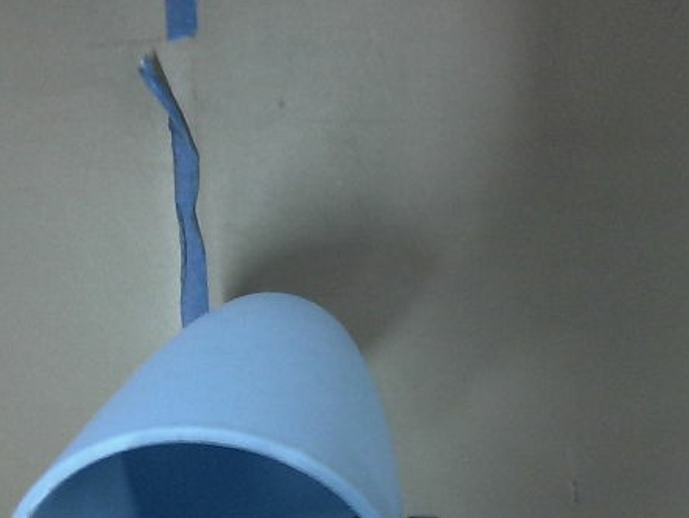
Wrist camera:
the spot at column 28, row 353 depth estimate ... 0.265 m.
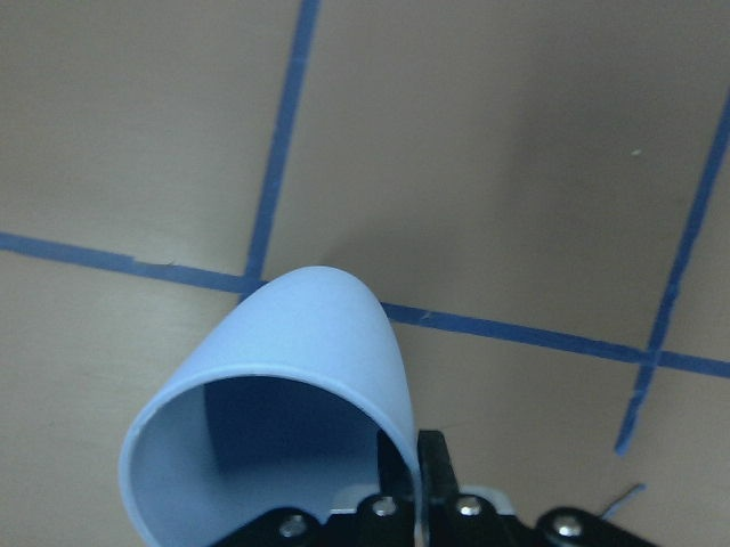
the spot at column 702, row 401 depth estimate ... 0.337 m.
